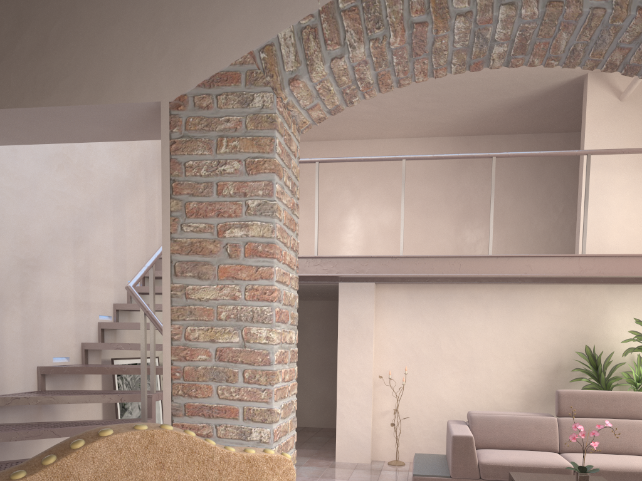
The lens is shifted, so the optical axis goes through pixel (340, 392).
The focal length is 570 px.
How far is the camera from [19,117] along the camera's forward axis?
2319mm

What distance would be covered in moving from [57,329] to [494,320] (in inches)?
171

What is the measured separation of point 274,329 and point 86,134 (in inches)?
50.8

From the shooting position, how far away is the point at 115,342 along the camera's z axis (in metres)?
5.36

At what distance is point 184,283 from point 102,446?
165 cm

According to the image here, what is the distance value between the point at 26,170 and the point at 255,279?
118 inches

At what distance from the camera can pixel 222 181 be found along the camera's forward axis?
214 centimetres

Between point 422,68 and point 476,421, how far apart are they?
3628mm

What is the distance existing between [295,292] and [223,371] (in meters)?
0.53

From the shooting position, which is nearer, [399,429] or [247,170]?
[247,170]

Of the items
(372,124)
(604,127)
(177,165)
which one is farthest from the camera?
(372,124)

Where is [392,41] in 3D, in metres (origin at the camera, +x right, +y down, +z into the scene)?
(0.18, -1.25, 2.02)

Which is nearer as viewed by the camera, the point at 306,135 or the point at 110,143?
the point at 110,143

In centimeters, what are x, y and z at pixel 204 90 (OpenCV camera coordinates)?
(-51, -113, 212)

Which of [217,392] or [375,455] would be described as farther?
[375,455]

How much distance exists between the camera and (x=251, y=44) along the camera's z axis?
6.80 ft

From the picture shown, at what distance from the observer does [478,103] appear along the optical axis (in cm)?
684

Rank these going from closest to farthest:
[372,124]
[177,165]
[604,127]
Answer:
[177,165]
[604,127]
[372,124]

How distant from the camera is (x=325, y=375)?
356 inches

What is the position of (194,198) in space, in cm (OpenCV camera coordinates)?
(-56, -74, 216)

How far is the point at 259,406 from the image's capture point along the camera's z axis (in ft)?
7.17

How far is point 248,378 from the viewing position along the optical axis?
2.18 meters

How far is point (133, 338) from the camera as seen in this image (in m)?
5.69
